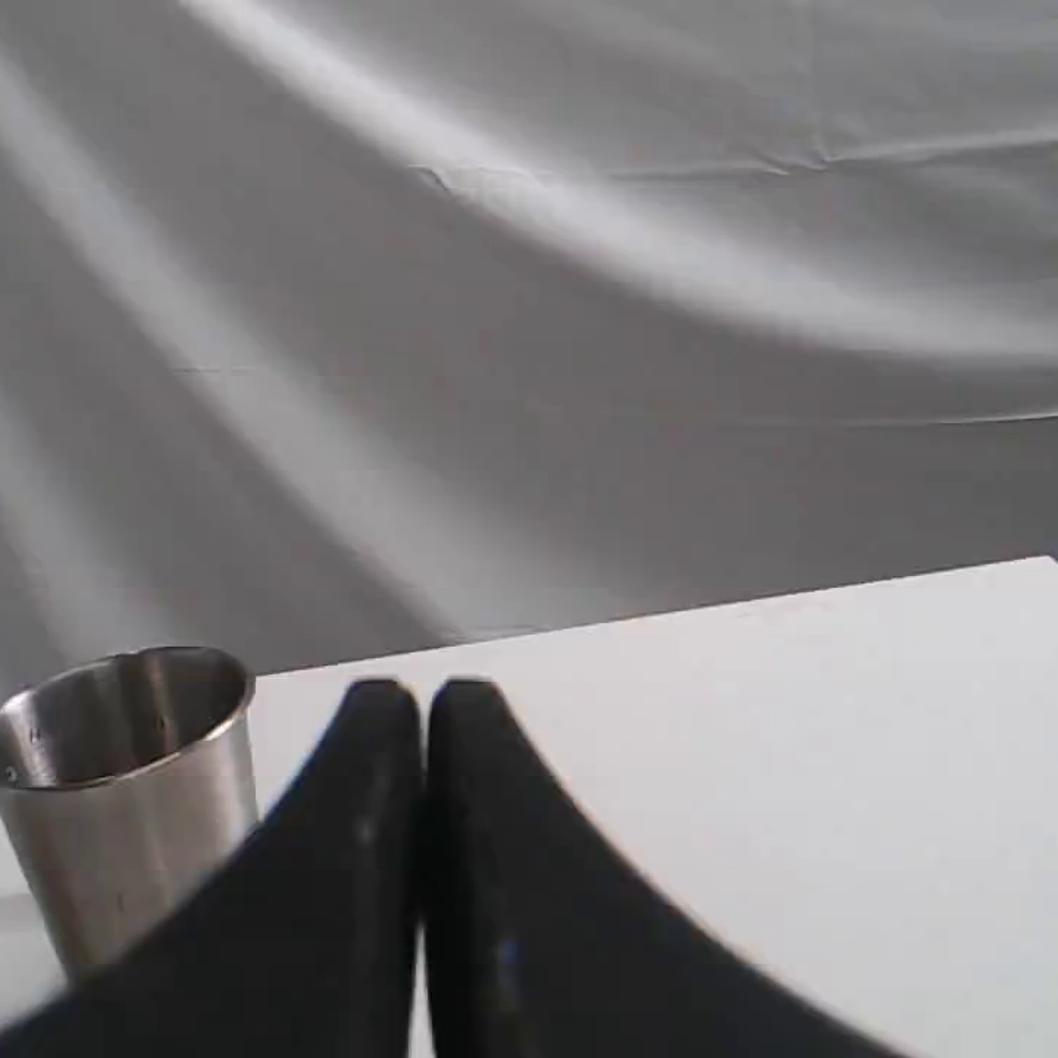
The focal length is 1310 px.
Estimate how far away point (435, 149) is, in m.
1.004
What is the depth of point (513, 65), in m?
0.994
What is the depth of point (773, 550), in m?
1.187
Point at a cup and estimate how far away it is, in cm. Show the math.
Position in the image: (137, 773)
Edges: (15, 852), (249, 738)
Span in pixels = sqrt((249 - 15)**2 + (852 - 738)**2) = 260 px
Real span ~ 7.5 cm
Distance = focal length * real span / span in pixels = 1310 * 7.5 / 260 = 37.8 cm
